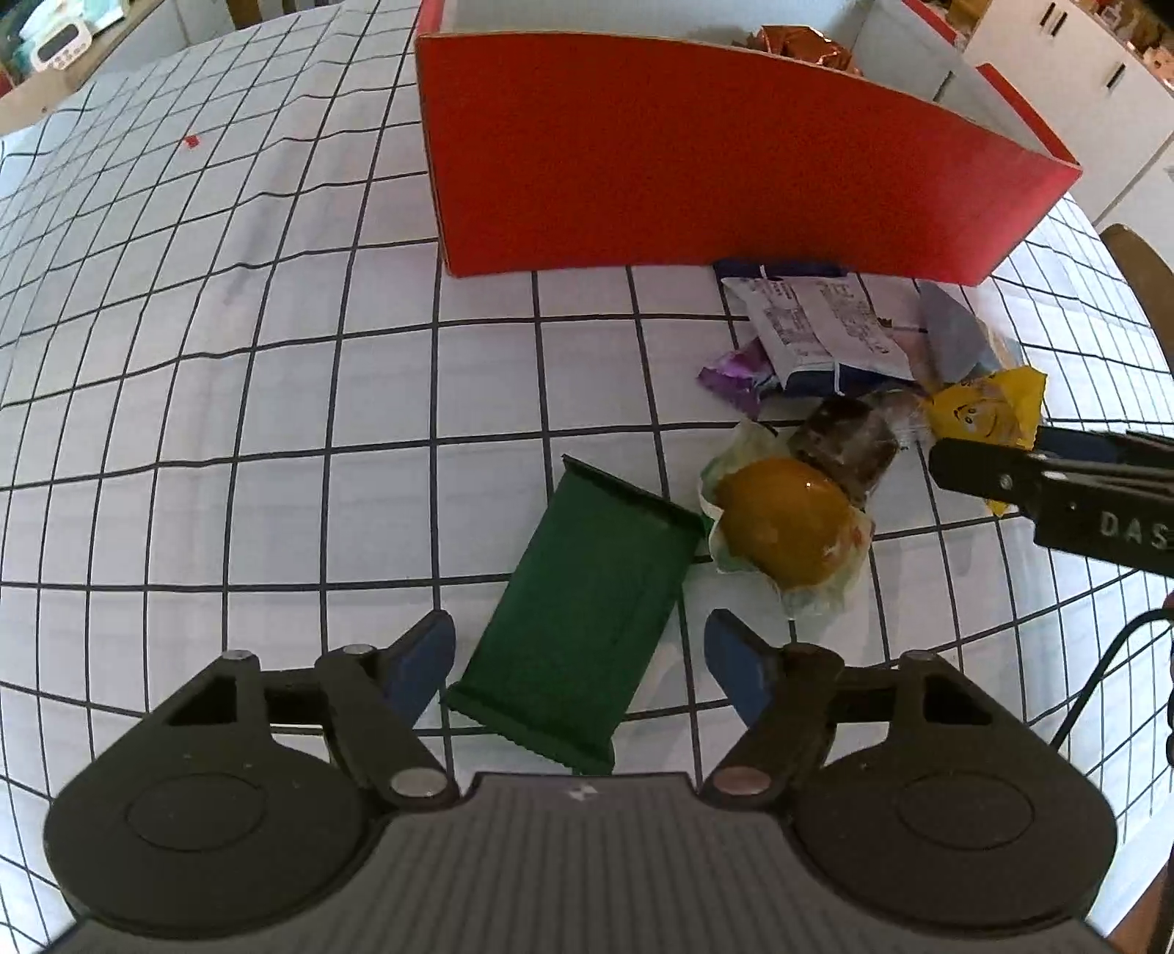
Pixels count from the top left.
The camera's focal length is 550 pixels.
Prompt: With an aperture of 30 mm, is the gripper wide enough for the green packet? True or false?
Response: False

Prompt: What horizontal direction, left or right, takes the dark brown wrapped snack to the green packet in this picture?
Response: left

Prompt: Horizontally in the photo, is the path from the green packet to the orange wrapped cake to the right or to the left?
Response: right

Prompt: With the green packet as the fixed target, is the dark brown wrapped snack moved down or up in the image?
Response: down

